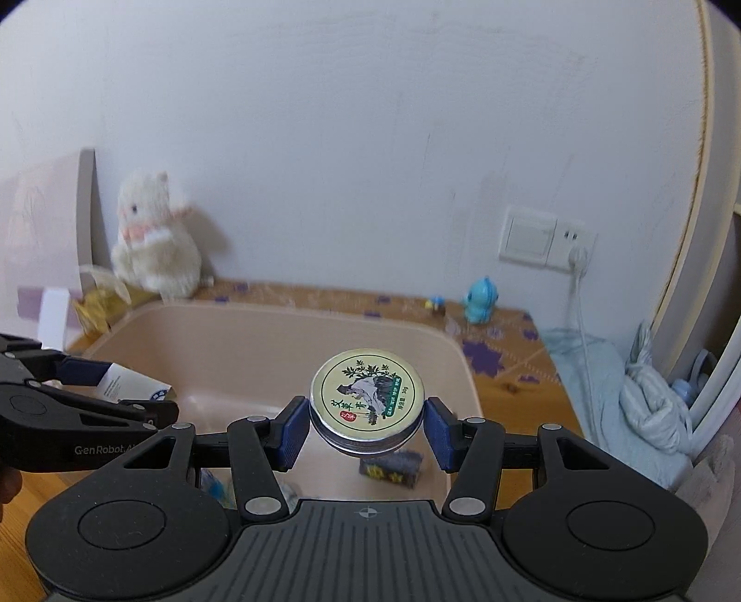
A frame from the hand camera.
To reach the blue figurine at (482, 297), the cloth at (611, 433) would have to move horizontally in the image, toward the left.
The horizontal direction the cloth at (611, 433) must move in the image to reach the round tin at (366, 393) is left.
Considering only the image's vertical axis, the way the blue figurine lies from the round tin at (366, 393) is up.
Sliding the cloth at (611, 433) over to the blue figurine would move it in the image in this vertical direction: up.
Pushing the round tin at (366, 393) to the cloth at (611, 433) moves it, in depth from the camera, farther
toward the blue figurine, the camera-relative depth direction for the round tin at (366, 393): farther
